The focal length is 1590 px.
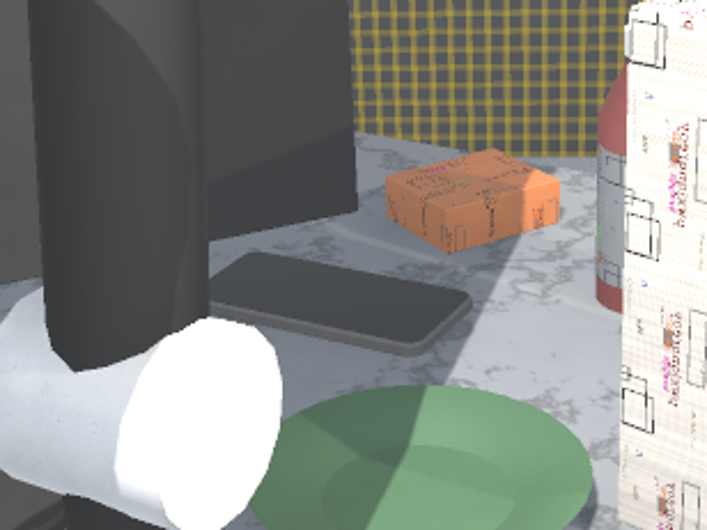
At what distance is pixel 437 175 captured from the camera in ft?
3.198

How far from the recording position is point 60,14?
421 mm

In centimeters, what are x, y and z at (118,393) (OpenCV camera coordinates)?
(-6.6, 3.6, 44.7)

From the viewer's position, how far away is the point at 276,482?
27.26 inches

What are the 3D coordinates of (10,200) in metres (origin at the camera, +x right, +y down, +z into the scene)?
(-0.152, -0.028, 0.698)

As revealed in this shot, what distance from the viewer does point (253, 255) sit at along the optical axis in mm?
928

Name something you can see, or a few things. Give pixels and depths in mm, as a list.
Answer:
- plate (421, 478): 708 mm
- phone (336, 304): 864 mm

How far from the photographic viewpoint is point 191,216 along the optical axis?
450mm

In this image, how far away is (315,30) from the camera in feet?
2.384

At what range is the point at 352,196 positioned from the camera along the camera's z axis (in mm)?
766

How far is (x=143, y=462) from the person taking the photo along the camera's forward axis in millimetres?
442
